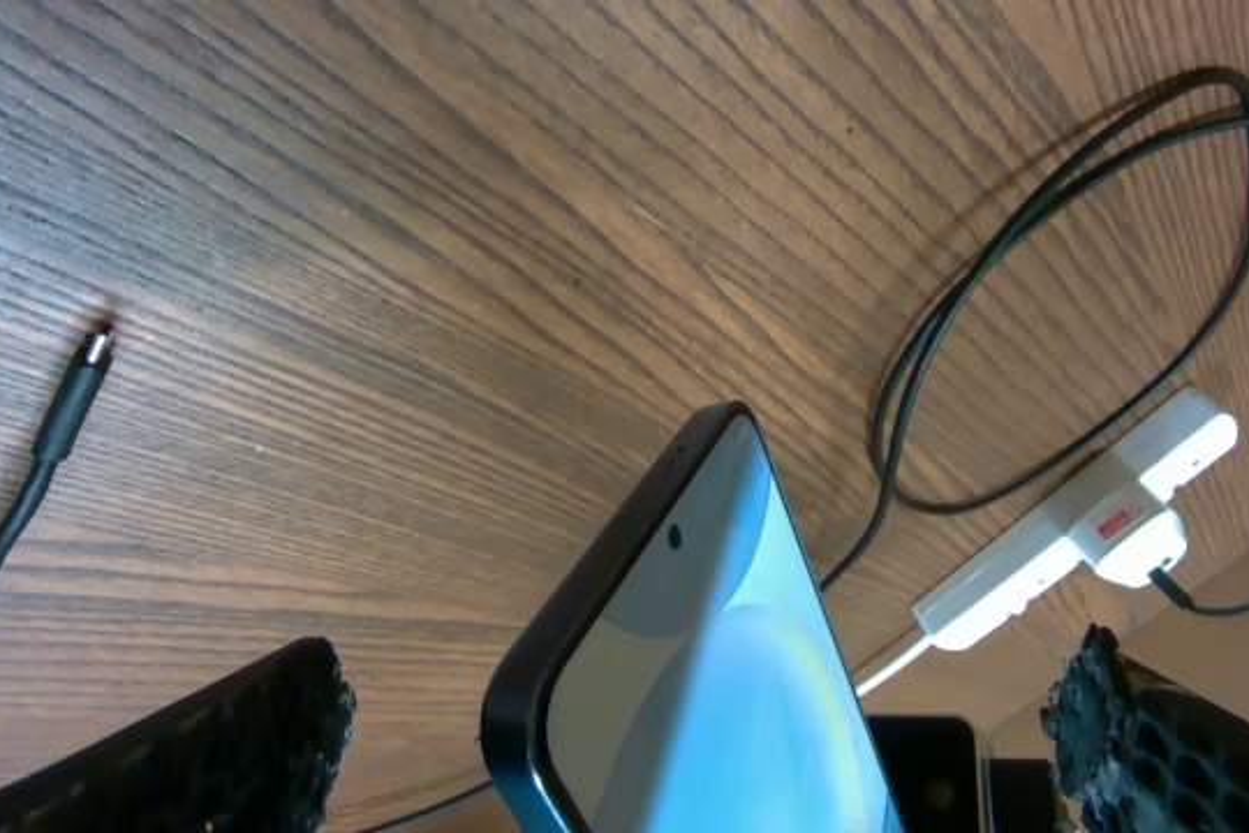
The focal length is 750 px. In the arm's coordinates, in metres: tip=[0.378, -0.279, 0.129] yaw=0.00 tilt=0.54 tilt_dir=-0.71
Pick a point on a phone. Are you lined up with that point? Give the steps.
Phone: at (676, 716)
Where the gripper would land: (693, 648)
Offset right in the picture ~ -0.005 m
Offset up in the picture ~ -0.002 m
Picture right, in the arm's axes = (cos(yaw), sin(yaw)) = (cos(0.00), sin(0.00)) = (1.000, 0.000)
Picture up, in the arm's axes = (-sin(yaw), cos(yaw)) = (0.000, 1.000)
Move = offset right * picture right + offset up * picture up = -0.005 * (1.000, 0.000) + (-0.002) * (0.000, 1.000) = (-0.005, -0.002) m
Goal = tip + move = (0.378, -0.279) + (-0.005, -0.002) = (0.373, -0.281) m
Distance to move = sqrt((-0.005)**2 + (-0.002)**2) = 0.005 m
Lined up (within 0.02 m)? 0.005 < 0.02, so yes
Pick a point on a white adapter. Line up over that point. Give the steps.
White adapter: at (1109, 524)
Where the gripper would land: (693, 648)
Offset right in the picture ~ 0.269 m
Offset up in the picture ~ -0.227 m, after correcting for the viewing angle (in raw pixels, the point is above the landing spot)
Picture right, in the arm's axes = (cos(yaw), sin(yaw)) = (cos(0.00), sin(0.00)) = (1.000, 0.000)
Picture up, in the arm's axes = (-sin(yaw), cos(yaw)) = (0.000, 1.000)
Move = offset right * picture right + offset up * picture up = 0.269 * (1.000, 0.000) + (-0.227) * (0.000, 1.000) = (0.269, -0.227) m
Goal = tip + move = (0.378, -0.279) + (0.269, -0.227) = (0.647, -0.506) m
Distance to move = sqrt(0.269**2 + (-0.227)**2) = 0.352 m
Lined up before the move (within 0.02 m)? 0.352 >= 0.02, so no
